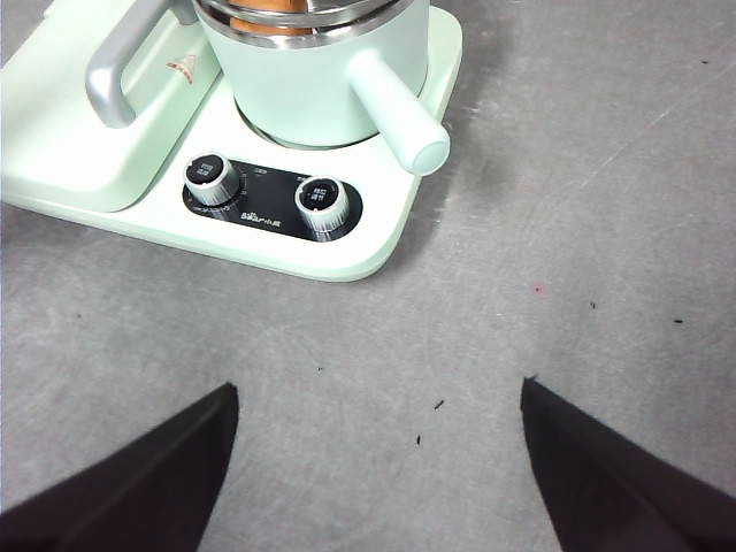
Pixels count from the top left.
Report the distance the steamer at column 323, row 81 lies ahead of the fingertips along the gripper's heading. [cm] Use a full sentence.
Moving straight along its axis, the tool tip reaches the level of the steamer at column 323, row 81 after 23.5 centimetres.
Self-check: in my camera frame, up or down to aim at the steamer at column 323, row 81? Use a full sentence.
In this camera frame, the fingers aim at the steamer at column 323, row 81 once they move up.
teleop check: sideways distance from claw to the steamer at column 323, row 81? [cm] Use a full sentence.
Relative to the jaws, the side-to-side position of the steamer at column 323, row 81 is 3.3 centimetres to the left.
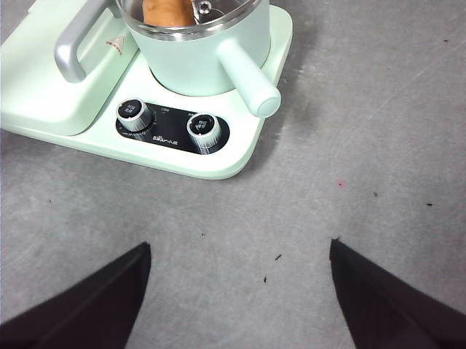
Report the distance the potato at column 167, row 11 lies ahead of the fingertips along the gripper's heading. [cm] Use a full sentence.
Moving straight along its axis, the tool tip reaches the level of the potato at column 167, row 11 after 26.5 centimetres.
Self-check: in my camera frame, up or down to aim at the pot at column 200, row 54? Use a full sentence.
In this camera frame, the fingers aim at the pot at column 200, row 54 once they move up.
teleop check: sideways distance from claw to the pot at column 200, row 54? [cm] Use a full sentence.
Relative to the jaws, the side-to-side position of the pot at column 200, row 54 is 3.8 centimetres to the left.
